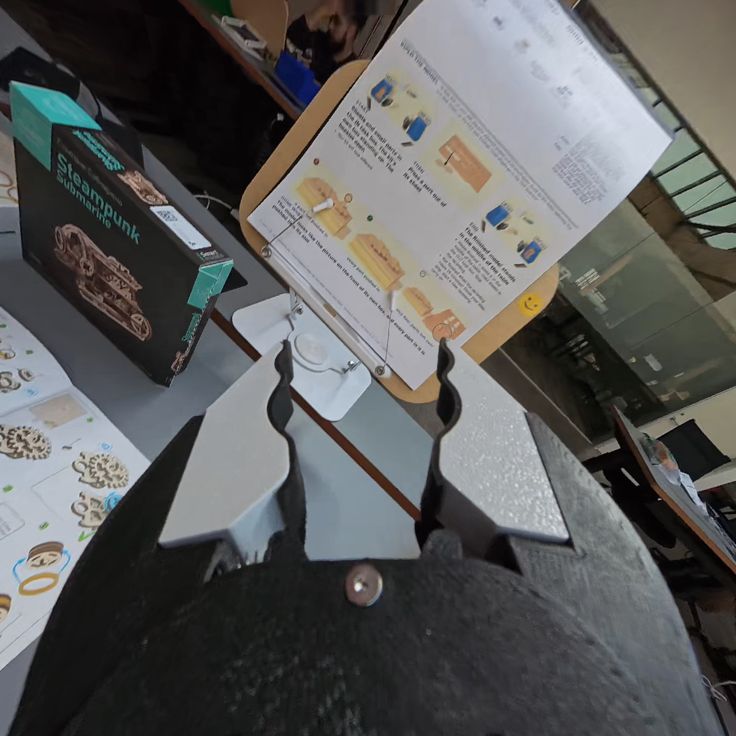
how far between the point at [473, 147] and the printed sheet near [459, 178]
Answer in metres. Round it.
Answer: Close to 0.03 m.
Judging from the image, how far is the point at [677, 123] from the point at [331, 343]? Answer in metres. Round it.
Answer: Somewhere around 4.03 m.
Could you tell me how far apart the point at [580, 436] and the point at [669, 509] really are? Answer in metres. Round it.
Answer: Looks like 2.53 m.
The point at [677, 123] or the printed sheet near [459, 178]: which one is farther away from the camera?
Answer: I think the point at [677, 123].
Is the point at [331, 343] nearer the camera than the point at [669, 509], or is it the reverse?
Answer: The point at [331, 343] sits closer.
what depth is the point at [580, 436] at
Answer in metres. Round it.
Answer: I'd say 3.97 m.
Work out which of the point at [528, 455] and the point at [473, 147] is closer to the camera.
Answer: Going with the point at [528, 455].
